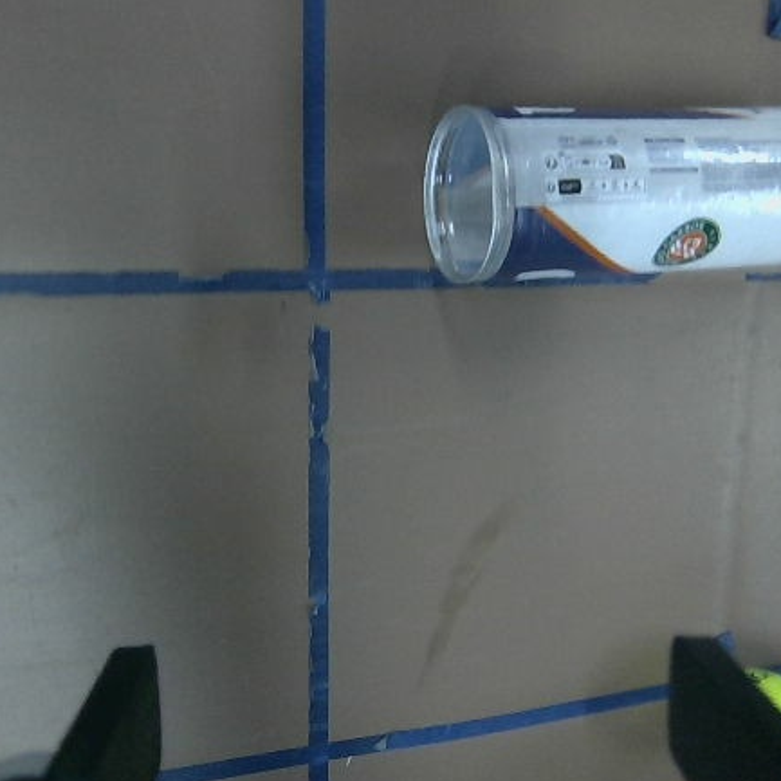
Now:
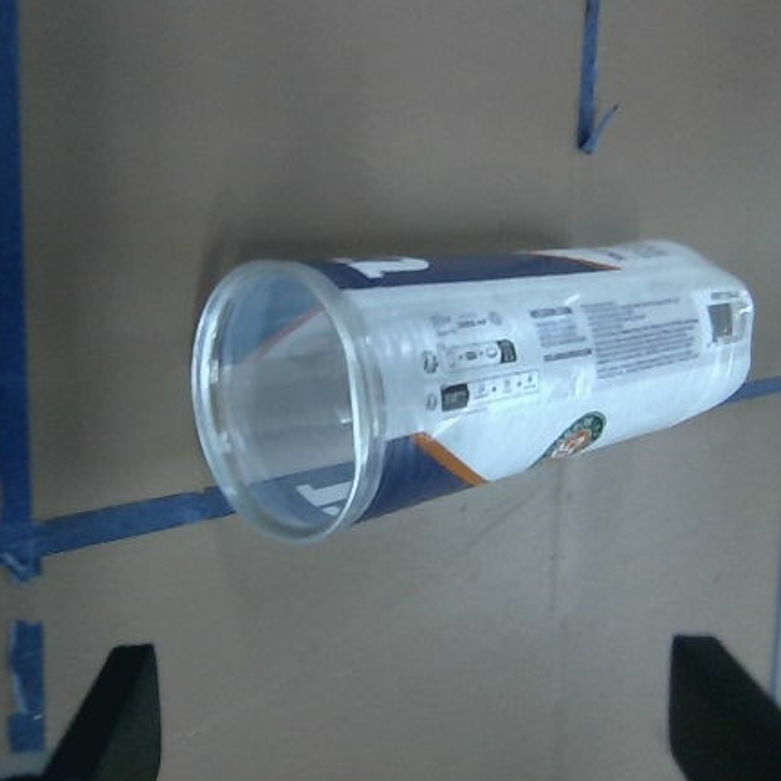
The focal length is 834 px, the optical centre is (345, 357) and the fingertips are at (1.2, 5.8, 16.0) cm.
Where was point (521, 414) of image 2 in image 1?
[630, 207]
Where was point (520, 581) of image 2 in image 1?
[696, 390]
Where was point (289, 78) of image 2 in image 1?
out of view
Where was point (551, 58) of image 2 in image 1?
out of view
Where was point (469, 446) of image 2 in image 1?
[584, 222]
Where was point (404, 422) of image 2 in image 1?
[528, 198]
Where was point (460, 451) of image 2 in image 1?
[576, 225]
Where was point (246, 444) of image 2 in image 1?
[454, 231]
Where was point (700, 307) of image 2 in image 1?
out of view
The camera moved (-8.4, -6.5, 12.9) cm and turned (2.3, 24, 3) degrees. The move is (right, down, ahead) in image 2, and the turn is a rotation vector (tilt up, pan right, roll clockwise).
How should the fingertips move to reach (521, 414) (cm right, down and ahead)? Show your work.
Same point in image 1: (630, 207)
Lens distortion: small
Without the rotation = (630, 207) rotated by (-2.3, -24, -3) degrees = (263, 243)
Disparity in x = 263 - 521 = -258 px
Pixels from centre = 263 - 345 = -82 px
Depth = (focal length × move right - pixels from centre × move ahead) / disparity = (834 × (-8.4) - (-82) × 12.9) / (-258) = (-7005.6 - (-1057.8)) / (-258) = -5947.8 / (-258) = 23.1 cm
Right of the camera = (x - centre x) × depth / focal length = (521 - 345) × 23.1 / 834 = 4.9 cm
Down from the camera = (y - centre y) × depth / focal length = (414 - 357) × 23.1 / 834 = 1.6 cm
Offset = (right, down, depth) - fingertips = (4.9, 1.6, 23.1) - (1.2, 5.8, 16.0) = (3.7, -4.2, 7.1) cm
Would the fingertips close on that exact spot? no
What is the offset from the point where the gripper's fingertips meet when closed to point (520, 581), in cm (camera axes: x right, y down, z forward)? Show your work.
Same point in image 1: (696, 390)
Lens distortion: small
Without the rotation = (696, 390) rotated by (-2.3, -24, -3) degrees = (330, 412)
Disparity in x = 330 - 520 = -190 px
Pixels from centre = 330 - 345 = -15 px
Depth = (focal length × move right - pixels from centre × move ahead) / disparity = (834 × (-8.4) - (-15) × 12.9) / (-190) = (-7005.6 - (-193.5)) / (-190) = -6812.1 / (-190) = 35.9 cm
Right of the camera = (x - centre x) × depth / focal length = (520 - 345) × 35.9 / 834 = 7.5 cm
Down from the camera = (y - centre y) × depth / focal length = (581 - 357) × 35.9 / 834 = 9.6 cm
Offset = (right, down, depth) - fingertips = (7.5, 9.6, 35.9) - (1.2, 5.8, 16.0) = (6.3, 3.8, 19.9) cm
Would the fingertips close on that exact spot? no
